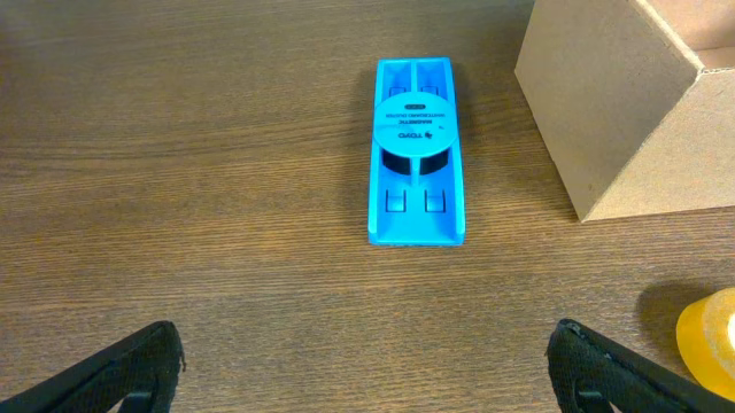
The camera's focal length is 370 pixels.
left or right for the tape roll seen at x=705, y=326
right
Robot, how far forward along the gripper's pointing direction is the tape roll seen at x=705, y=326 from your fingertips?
5.2 cm
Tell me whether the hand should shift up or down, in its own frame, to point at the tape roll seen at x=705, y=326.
down
